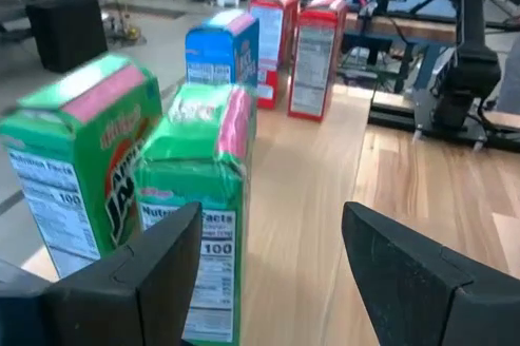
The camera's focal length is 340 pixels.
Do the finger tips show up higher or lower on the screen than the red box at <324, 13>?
lower
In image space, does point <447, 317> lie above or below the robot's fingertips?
below
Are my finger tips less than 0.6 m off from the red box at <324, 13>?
yes
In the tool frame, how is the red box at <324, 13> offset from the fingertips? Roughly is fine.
0.07 m to the right, then 0.08 m up, then 0.27 m forward
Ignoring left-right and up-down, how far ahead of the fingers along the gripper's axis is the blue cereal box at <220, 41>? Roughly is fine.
0.17 m
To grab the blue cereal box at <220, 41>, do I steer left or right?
left
